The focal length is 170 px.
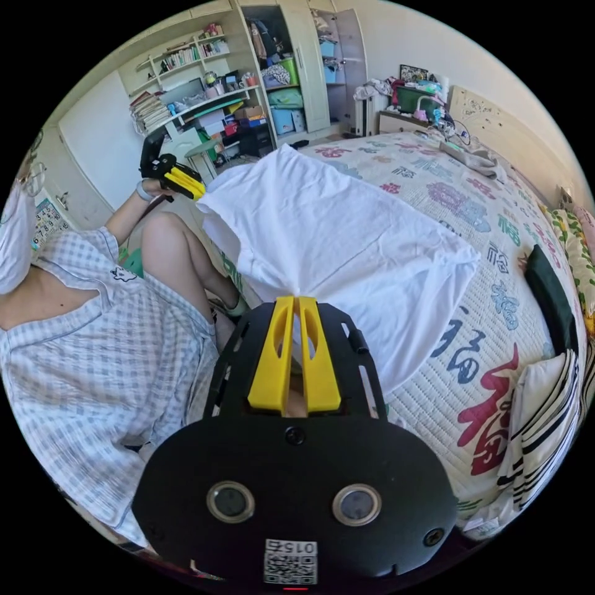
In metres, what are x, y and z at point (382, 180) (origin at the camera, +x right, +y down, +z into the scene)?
(0.208, -0.298, 0.338)

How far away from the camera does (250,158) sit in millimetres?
1593

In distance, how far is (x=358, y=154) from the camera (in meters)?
0.42

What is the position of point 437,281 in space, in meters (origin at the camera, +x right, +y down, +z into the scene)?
(0.199, -0.029, 0.200)

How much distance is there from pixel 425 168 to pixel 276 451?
68.1 centimetres

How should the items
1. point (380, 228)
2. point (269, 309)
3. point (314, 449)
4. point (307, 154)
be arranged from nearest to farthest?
point (314, 449) < point (269, 309) < point (380, 228) < point (307, 154)

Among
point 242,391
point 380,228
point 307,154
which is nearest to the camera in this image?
point 242,391

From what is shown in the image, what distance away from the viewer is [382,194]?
280 mm

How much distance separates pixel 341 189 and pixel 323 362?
1.136 ft

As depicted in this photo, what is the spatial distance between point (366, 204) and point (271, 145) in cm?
201.3

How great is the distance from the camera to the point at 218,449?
0.04 m

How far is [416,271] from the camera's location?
204 mm

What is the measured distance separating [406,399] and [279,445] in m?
0.19

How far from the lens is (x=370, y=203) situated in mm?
273

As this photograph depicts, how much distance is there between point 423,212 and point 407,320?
253 millimetres

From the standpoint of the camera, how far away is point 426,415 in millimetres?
145

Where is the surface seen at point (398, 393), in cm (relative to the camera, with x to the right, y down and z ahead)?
(11.8, 10.7, 16.7)

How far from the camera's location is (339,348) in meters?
0.08

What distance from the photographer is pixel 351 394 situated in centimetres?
6.0

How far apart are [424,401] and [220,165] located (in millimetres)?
2703

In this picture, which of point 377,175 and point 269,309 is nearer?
point 269,309

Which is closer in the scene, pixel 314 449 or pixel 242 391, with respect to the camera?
pixel 314 449
